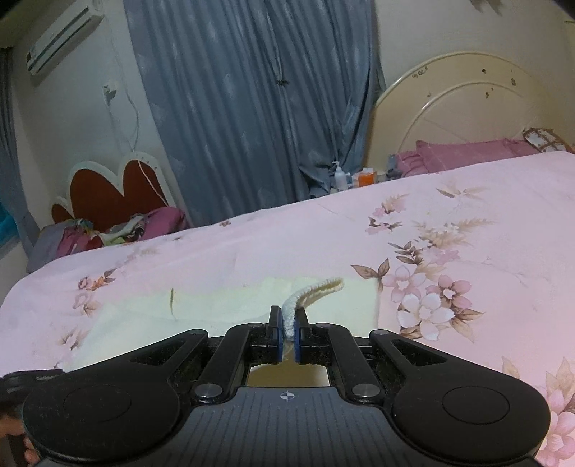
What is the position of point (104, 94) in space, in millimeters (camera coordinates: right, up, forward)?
(-1222, 1012, 1239)

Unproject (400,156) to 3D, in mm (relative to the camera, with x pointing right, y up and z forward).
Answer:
(619, 507, 1342)

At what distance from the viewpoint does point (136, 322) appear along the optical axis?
349 millimetres

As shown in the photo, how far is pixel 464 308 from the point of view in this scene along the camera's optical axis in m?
0.23

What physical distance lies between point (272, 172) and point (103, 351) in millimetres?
1287

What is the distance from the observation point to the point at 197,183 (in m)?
1.49

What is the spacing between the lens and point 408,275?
0.956ft

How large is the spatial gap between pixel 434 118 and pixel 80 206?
250.5 cm

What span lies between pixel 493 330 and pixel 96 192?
7.047 feet

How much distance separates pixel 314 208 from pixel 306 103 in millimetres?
1035

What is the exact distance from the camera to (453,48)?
97.1 cm

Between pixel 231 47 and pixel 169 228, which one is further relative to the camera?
pixel 169 228

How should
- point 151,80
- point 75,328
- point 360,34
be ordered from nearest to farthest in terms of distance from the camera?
point 75,328
point 360,34
point 151,80

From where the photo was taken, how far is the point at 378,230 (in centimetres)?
38.2

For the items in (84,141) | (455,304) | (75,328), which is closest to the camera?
(455,304)

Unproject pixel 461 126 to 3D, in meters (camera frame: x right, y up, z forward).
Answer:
(1.000, 0.702, 1.202)

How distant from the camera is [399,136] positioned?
1.30 m

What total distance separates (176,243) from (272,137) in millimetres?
1005

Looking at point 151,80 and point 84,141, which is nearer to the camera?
point 151,80

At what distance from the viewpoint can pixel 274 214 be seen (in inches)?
20.32

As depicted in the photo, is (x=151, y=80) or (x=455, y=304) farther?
(x=151, y=80)

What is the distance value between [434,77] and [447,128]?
308 mm

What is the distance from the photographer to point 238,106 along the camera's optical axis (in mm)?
1267
